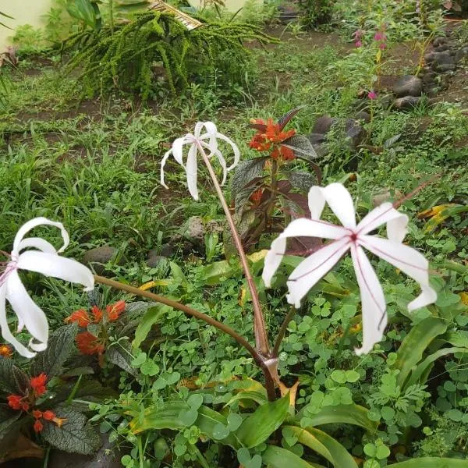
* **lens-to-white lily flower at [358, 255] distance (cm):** 69
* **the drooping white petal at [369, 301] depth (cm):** 68
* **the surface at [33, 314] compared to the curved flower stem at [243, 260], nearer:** surface at [33, 314]
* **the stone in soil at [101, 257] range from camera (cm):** 129
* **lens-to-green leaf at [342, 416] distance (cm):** 87
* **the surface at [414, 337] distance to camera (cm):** 95
